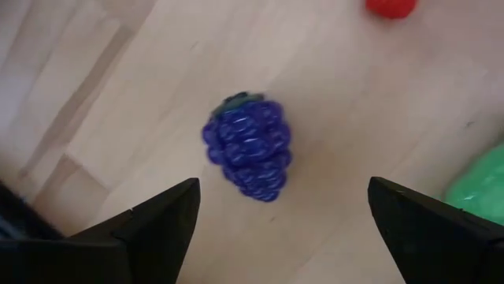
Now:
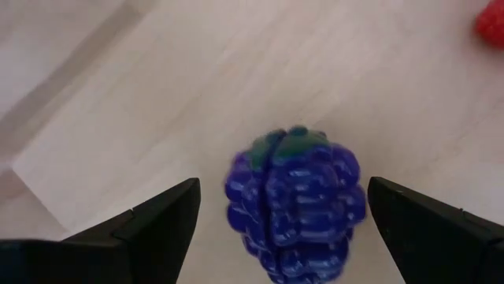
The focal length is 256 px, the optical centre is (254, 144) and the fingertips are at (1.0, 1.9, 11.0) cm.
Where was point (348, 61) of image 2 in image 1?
[283, 40]
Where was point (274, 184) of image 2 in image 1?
[225, 127]
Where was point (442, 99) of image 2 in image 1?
[351, 60]
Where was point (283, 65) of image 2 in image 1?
[240, 47]
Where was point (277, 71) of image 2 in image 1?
[236, 52]
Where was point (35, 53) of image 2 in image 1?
[66, 72]
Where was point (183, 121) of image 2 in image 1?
[176, 99]
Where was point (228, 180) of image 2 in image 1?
[202, 132]
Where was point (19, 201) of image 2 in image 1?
[73, 176]
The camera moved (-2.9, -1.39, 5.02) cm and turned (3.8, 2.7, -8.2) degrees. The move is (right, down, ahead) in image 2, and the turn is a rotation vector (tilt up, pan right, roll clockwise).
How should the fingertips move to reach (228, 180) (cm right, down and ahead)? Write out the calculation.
In image 1: (202, 132)
Lens distortion: small
Without the rotation = (202, 132) rotated by (-3.8, -2.7, 8.2) degrees = (191, 141)
Shift in y = 141 - 180 = -39 px
Pixels from centre = 141 - 144 = -3 px
Depth = (focal length * move down - pixels from centre * move ahead) / shift = (256 * (-1.39) - (-3) * 5.02) / (-39) = (-355.84 - (-15.06)) / (-39) = -340.78 / (-39) = 8.7 cm
Right of the camera = (x - centre x) * depth / focal length = (228 - 254) * 8.7 / 256 = -0.9 cm
Down from the camera = (y - centre y) * depth / focal length = (180 - 144) * 8.7 / 256 = 1.2 cm
From the fingertips = (right, down, depth) - fingertips = (-0.9, 1.2, 8.7) - (1.0, 1.9, 11.0) = (-1.9, -0.7, -2.3) cm
Between the fingers? maybe
